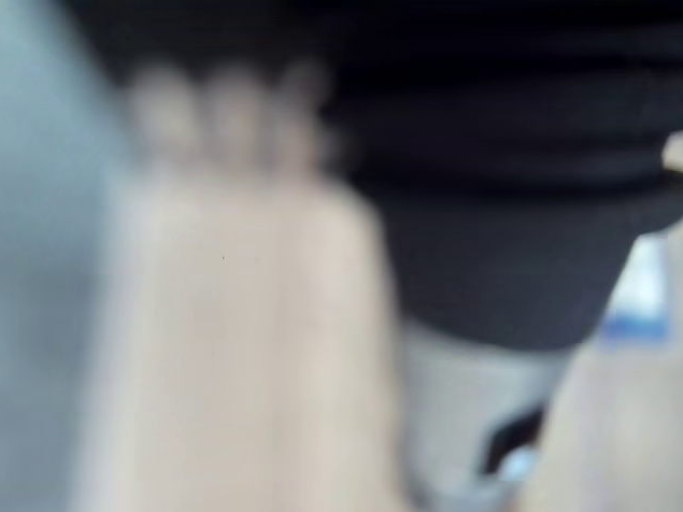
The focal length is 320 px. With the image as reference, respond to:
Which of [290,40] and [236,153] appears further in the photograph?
[236,153]

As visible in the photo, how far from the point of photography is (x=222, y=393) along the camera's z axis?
4.02 inches

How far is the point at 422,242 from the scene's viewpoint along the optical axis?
0.070 meters

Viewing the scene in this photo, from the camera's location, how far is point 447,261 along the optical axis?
0.231 feet

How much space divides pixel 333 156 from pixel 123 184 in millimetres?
83

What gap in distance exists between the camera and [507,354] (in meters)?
0.079

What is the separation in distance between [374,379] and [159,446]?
0.226ft

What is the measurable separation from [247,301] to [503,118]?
87 millimetres

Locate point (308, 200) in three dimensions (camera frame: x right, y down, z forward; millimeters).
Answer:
(-11, -18, 106)

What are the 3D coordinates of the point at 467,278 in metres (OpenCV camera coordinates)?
(0.027, 0.005, 0.070)

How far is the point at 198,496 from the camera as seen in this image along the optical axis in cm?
9.4

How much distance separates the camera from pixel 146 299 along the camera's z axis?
0.352ft

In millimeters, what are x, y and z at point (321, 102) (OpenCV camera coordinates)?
(-5, -34, 75)

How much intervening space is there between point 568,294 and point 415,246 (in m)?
0.034

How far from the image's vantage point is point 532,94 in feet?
0.175

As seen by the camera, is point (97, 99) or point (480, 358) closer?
point (480, 358)

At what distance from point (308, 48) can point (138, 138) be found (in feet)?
0.232

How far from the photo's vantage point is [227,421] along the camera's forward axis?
0.100 metres

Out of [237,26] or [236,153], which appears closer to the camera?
[237,26]

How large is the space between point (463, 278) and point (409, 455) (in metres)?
0.075

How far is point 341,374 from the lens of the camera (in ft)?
0.357
